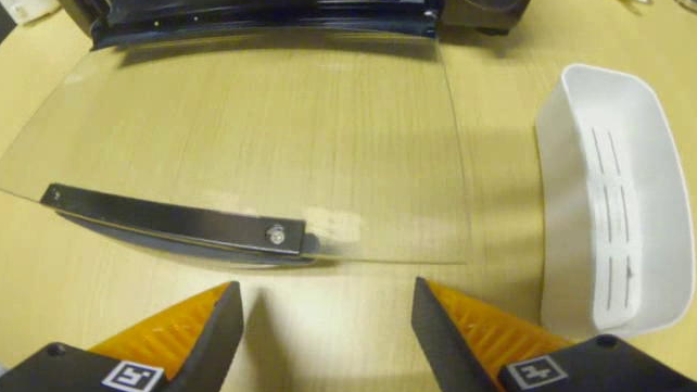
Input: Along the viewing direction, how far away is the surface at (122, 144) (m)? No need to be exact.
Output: 0.21 meters
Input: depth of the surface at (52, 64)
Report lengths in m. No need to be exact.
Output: 0.26 meters
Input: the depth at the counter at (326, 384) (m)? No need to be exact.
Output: 0.15 meters
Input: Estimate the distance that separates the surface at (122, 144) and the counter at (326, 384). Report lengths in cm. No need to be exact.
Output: 21 centimeters
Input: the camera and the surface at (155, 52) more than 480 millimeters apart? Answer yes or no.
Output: no
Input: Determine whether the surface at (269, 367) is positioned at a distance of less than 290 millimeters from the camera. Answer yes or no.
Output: yes
